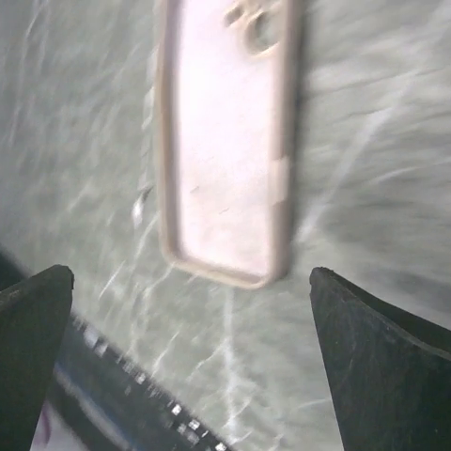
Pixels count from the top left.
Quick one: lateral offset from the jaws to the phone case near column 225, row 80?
right 1.6 centimeters

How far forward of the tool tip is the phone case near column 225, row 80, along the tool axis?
9.8 centimeters

